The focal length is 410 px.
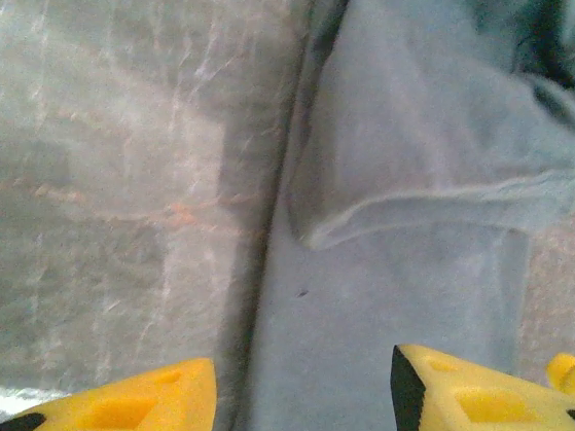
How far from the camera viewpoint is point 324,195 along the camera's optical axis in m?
0.149

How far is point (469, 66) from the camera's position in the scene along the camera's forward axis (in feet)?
0.564

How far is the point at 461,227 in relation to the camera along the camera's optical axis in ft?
0.684

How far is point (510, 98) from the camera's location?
0.175 m

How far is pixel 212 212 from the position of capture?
0.549 ft

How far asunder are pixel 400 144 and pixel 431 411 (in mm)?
105

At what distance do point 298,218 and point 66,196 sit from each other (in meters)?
0.084

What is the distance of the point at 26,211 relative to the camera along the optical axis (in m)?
0.133

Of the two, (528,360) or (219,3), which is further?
(528,360)

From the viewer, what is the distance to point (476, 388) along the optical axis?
7.0 centimetres

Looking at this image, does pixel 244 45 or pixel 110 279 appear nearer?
pixel 110 279

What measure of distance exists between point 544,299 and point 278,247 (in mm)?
283

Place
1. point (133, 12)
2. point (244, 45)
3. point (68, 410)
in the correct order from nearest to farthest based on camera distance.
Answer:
point (68, 410) → point (133, 12) → point (244, 45)

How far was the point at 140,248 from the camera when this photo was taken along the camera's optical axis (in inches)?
6.03

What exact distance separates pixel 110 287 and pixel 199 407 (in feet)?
0.272

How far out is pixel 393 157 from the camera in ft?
0.488

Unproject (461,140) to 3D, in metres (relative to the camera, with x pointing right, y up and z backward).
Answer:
(0.072, 0.031, -0.164)

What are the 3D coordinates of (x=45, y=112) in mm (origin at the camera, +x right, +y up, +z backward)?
(-79, 34, -133)

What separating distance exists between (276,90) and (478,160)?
91mm

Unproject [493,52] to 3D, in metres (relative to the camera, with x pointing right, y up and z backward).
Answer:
(0.115, 0.091, -0.223)

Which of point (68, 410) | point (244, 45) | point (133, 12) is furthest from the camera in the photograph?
point (244, 45)

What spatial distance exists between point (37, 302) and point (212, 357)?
0.071 meters
